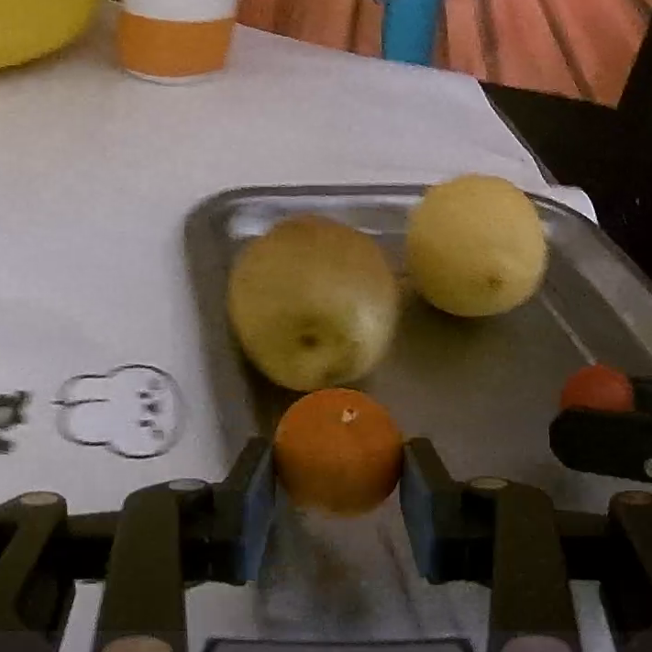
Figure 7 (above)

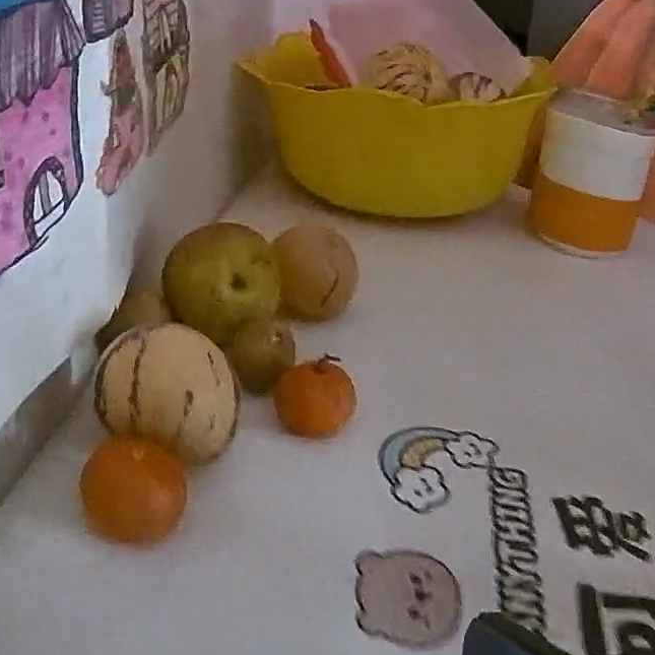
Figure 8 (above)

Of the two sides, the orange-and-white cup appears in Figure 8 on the right.
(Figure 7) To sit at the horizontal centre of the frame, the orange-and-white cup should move right.
